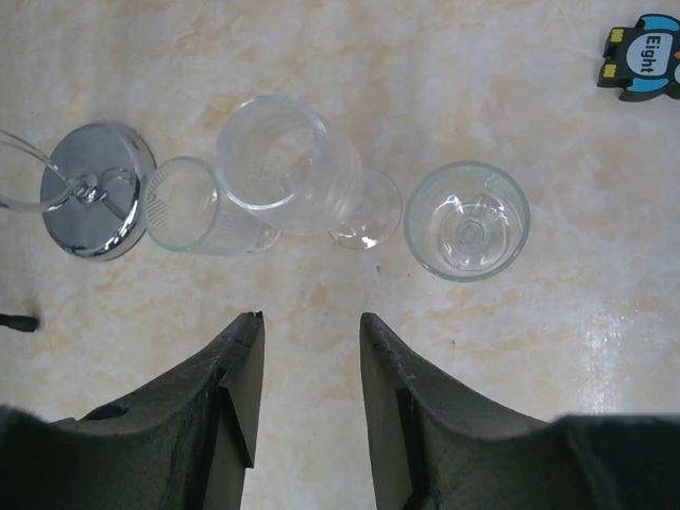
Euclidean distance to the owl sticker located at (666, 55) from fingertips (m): 0.324
